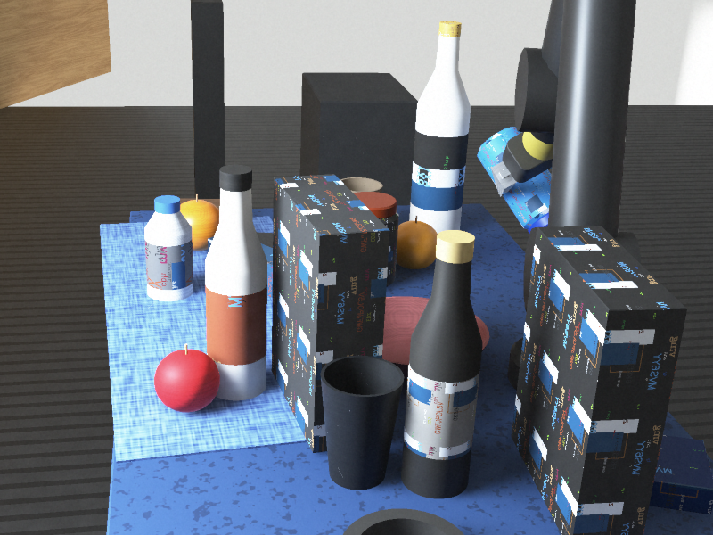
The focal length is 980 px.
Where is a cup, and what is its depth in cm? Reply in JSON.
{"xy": [360, 418], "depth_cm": 81.0}
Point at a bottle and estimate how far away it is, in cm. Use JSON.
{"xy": [237, 292], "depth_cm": 92.6}
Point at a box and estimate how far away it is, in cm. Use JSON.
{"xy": [323, 289], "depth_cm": 83.0}
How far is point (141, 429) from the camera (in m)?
0.92
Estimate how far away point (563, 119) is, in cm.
95.5
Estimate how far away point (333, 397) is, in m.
0.81
